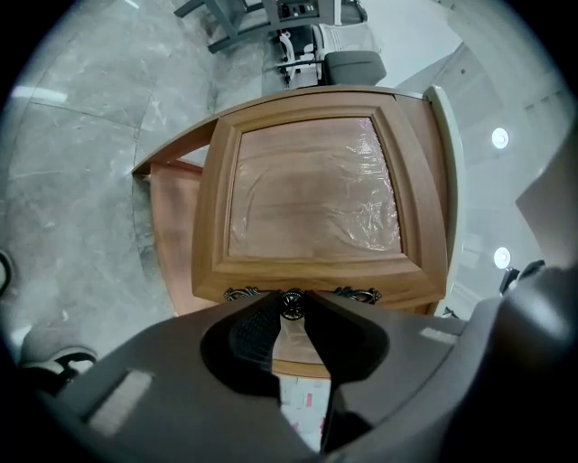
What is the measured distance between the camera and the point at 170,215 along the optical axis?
325mm

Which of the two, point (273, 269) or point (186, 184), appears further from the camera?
point (186, 184)

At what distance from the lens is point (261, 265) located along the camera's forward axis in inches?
5.07

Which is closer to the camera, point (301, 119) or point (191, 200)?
point (301, 119)

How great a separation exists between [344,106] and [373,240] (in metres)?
0.173

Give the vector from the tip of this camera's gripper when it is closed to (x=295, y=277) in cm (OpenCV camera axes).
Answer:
(-0.4, -1.0, 1.1)

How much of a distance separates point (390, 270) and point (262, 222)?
13.4 cm

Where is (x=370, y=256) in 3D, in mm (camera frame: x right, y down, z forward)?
(75, 26, 117)

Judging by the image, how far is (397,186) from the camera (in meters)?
0.120

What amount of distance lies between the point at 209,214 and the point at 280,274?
10.2 cm

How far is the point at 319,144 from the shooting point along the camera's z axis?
0.449ft

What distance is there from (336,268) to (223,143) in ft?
0.639

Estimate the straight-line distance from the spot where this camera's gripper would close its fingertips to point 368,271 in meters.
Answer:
0.065

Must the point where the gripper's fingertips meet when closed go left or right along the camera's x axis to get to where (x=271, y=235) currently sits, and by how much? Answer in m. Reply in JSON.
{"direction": "left", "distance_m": 0.027}

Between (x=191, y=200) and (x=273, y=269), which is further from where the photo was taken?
(x=191, y=200)

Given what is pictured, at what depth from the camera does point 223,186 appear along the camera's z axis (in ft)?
0.468

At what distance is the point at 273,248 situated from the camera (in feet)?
0.433

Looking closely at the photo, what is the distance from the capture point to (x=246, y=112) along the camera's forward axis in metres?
0.150

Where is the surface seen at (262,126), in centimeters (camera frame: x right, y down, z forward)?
(-3.6, -13.0, 14.7)

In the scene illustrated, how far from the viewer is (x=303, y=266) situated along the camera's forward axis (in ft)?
0.406

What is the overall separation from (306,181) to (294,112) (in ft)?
0.329

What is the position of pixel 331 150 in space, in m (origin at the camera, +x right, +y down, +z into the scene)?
(0.045, -0.086, 0.134)

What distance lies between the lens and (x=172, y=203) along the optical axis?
1.073ft

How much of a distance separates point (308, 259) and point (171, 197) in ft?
1.428
